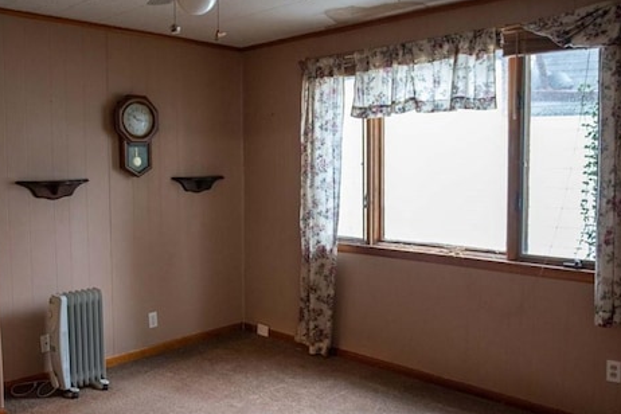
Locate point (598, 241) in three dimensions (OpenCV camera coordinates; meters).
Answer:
(1.47, 0.18, 3.08)

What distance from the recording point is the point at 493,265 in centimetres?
354

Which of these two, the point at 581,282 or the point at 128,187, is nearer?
the point at 581,282

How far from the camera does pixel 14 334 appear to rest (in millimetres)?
3589

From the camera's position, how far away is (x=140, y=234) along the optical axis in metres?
4.25

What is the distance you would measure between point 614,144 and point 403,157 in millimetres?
1342

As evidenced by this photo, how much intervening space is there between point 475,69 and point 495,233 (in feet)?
3.26

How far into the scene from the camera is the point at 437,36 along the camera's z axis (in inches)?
144

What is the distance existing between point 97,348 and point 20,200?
107cm

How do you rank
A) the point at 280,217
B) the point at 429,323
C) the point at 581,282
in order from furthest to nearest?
the point at 280,217 → the point at 429,323 → the point at 581,282

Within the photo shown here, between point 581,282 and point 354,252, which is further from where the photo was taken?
point 354,252

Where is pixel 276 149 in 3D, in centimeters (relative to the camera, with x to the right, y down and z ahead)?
(-28, -46, 467)

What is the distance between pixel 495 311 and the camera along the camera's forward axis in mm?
3546

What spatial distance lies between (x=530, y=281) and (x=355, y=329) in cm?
133

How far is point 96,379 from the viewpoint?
12.1 ft

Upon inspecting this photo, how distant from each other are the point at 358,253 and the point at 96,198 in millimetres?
1888

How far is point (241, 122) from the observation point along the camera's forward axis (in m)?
4.92

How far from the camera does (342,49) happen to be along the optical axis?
13.7 feet

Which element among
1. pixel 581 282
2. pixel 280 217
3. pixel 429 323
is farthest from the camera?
pixel 280 217

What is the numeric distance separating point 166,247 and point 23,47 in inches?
67.7

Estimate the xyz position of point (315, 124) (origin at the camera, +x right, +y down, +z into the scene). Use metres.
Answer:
(0.03, -0.60, 4.24)

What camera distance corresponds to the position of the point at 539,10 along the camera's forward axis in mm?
3285

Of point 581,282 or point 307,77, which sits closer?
point 581,282
